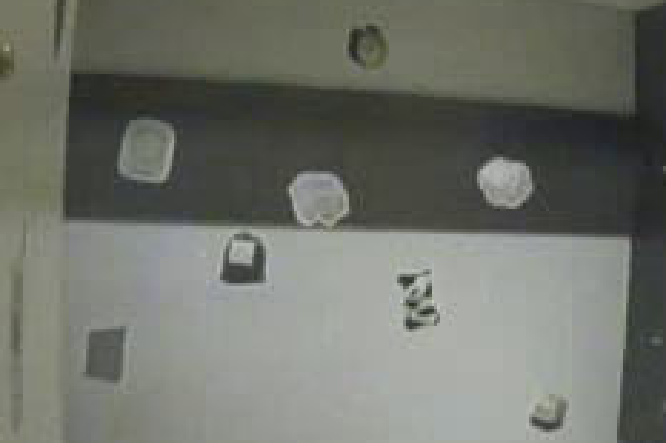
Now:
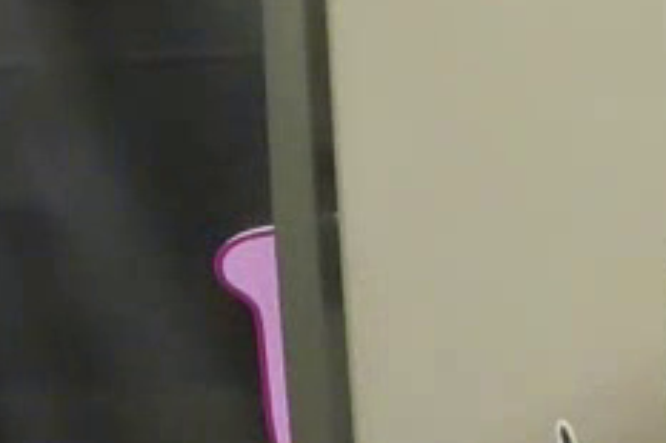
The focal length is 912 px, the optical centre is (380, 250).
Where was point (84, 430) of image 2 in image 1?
out of view
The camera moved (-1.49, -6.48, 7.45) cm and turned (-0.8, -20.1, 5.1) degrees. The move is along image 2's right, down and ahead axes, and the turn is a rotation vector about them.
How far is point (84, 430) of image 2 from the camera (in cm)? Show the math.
In image 1: out of view, so can't triangulate
Depth by eye ≈ 66.6 cm
